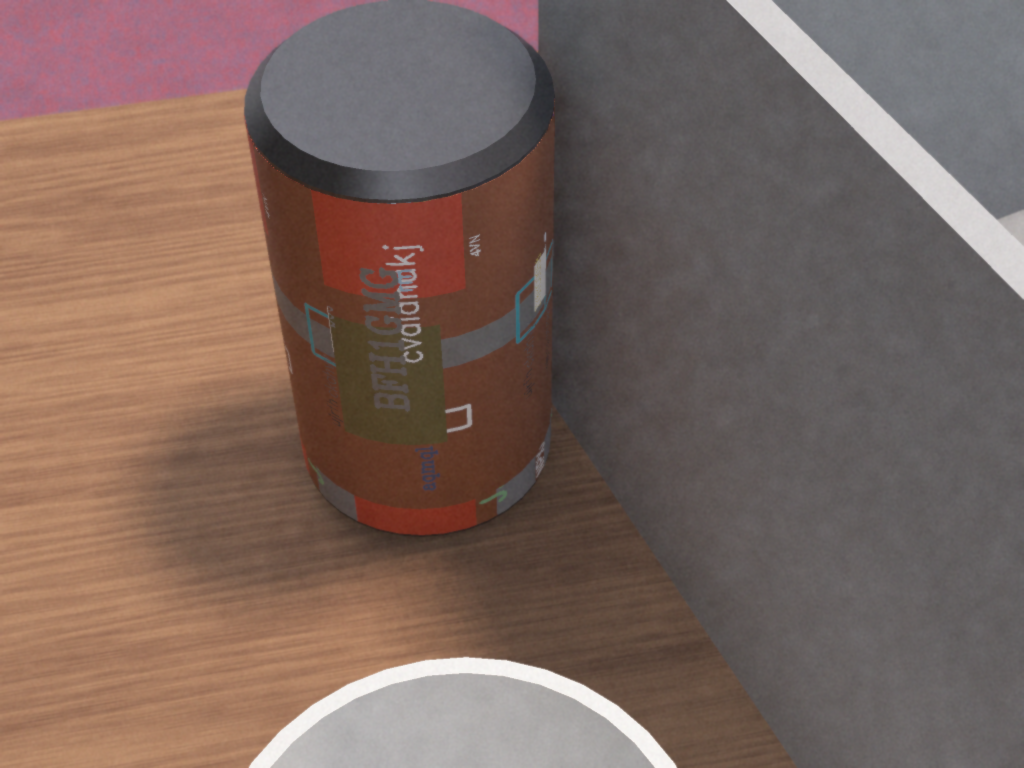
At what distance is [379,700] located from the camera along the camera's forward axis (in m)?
0.270

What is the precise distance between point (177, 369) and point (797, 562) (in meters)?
0.199

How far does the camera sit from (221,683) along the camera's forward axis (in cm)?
37.6

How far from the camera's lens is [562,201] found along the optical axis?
373mm

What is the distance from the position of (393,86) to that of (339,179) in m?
0.029

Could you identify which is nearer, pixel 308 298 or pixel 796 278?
pixel 796 278

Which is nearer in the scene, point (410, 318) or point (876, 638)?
point (876, 638)

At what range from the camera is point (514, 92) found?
0.329 meters

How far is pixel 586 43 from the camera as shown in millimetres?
329

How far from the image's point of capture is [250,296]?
0.462m

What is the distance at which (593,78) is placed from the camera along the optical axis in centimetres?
33.2

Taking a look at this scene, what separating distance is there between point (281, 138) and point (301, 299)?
0.136ft

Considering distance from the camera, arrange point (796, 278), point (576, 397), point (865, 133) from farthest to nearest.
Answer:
point (576, 397) > point (796, 278) > point (865, 133)

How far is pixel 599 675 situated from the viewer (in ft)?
1.236

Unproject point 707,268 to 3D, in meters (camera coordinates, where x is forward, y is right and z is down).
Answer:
(0.312, 0.039, -0.023)

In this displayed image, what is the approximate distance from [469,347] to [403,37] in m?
0.069

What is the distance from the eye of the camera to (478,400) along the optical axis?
0.365m

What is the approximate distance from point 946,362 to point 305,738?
0.121m

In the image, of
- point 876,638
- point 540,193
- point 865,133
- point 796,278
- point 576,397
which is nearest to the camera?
point 865,133

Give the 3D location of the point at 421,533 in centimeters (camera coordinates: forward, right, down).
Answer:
(39.8, -2.3, 3.8)

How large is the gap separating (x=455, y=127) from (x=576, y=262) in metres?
0.067

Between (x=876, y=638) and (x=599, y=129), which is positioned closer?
(x=876, y=638)

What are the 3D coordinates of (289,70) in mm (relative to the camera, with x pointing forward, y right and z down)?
(335, -47, -67)
